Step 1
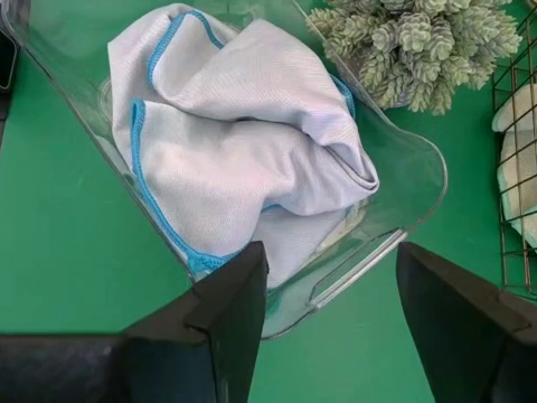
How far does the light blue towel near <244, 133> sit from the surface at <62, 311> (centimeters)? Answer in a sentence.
It's about 19.3 centimetres.

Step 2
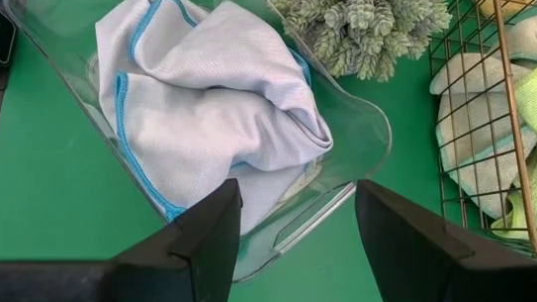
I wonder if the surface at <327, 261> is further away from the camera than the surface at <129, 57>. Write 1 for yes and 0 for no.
1

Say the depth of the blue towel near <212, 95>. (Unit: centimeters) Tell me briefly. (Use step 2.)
Depth: 26.6 centimetres.

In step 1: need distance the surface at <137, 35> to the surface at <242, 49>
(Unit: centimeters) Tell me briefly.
Looks like 7.5 centimetres.

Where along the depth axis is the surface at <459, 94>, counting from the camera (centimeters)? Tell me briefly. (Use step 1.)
Roughly 35.3 centimetres.

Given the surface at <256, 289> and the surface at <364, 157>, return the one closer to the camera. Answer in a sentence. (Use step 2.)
The surface at <256, 289> is closer to the camera.

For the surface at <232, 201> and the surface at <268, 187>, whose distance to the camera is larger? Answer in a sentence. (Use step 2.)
The surface at <268, 187> lies farther out.

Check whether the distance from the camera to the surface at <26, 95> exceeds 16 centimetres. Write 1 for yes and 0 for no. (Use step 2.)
1

